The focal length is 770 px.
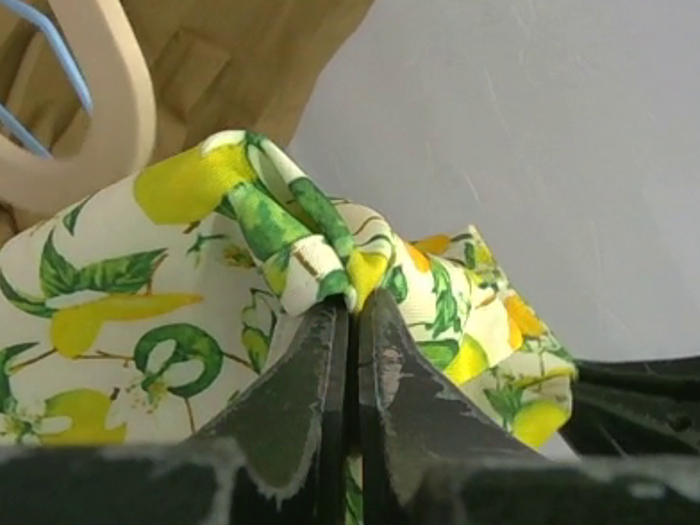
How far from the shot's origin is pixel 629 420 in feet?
1.076

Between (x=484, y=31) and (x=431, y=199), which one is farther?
(x=431, y=199)

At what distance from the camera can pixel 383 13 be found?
88.0 centimetres

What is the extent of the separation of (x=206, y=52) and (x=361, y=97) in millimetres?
348

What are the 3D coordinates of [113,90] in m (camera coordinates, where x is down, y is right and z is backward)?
(-0.044, -0.060, -0.193)

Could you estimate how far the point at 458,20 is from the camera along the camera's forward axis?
83.1 cm

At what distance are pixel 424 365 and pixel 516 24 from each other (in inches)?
30.05

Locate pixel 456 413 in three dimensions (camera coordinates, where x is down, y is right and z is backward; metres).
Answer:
(0.016, 0.012, -0.086)

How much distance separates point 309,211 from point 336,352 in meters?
0.042

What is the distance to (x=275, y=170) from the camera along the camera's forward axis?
0.481 feet

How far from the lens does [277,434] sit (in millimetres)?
80

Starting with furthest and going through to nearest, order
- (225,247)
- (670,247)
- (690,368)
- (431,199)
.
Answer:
(431,199), (670,247), (690,368), (225,247)

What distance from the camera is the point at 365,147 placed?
940 millimetres

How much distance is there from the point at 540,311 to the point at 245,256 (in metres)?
0.751

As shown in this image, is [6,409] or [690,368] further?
[690,368]

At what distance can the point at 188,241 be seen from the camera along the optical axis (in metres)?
0.155

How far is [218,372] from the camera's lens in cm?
16.9

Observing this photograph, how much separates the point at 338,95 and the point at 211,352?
805 millimetres

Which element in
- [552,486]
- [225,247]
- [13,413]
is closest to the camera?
[552,486]

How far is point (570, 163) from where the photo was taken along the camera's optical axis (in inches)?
31.66

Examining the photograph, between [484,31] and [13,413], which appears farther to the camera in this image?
[484,31]

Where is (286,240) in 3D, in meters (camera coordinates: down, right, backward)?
(-0.004, -0.011, -0.136)
